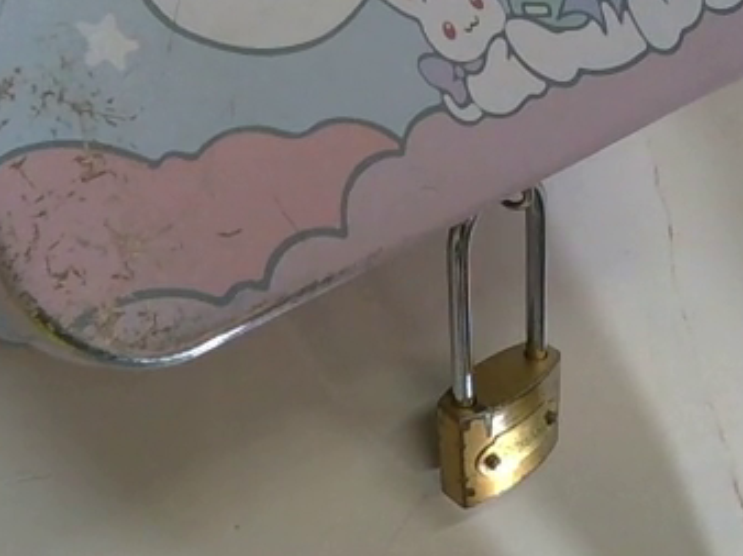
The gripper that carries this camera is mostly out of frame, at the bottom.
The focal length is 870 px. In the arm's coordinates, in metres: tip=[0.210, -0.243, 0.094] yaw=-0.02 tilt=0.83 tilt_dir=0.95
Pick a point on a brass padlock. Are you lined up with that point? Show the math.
Brass padlock: at (497, 414)
Spot straight below the gripper: (154, 481)
Offset right in the picture ≈ 0.062 m
Offset up in the picture ≈ 0.011 m
Picture right, in the arm's axes = (cos(yaw), sin(yaw)) = (cos(-0.02), sin(-0.02)) = (1.000, -0.020)
Picture up, in the arm's axes = (-sin(yaw), cos(yaw)) = (0.020, 1.000)
Move = offset right × picture right + offset up × picture up = 0.062 × (1.000, -0.020) + 0.011 × (0.020, 1.000) = (0.062, 0.010) m
Target = tip + move = (0.210, -0.243) + (0.062, 0.010) = (0.272, -0.233) m
Distance to move = √(0.062² + 0.010²) = 0.063 m
Lined up (within 0.02 m)? 0.063 ≥ 0.02, so no
